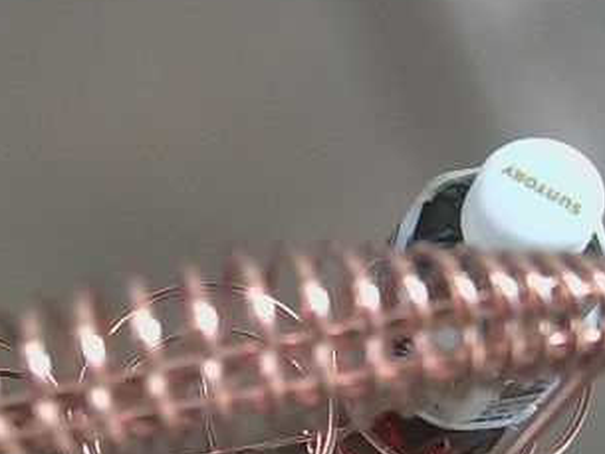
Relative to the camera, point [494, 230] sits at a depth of 9 in.
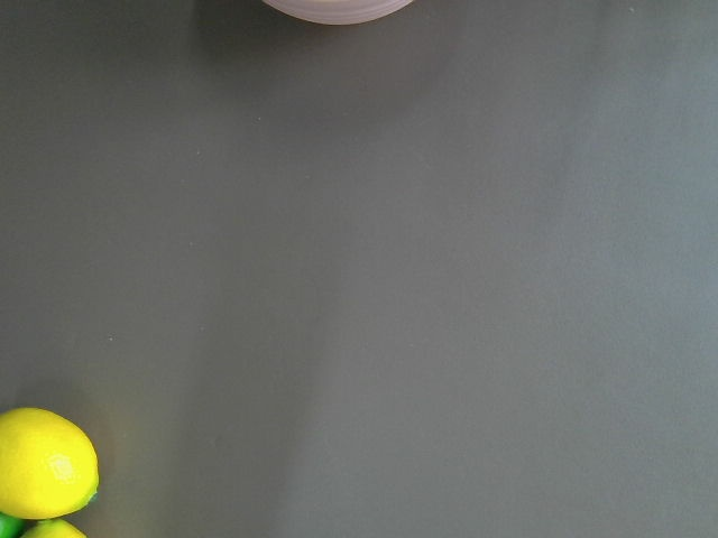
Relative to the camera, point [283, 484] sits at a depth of 15 in.
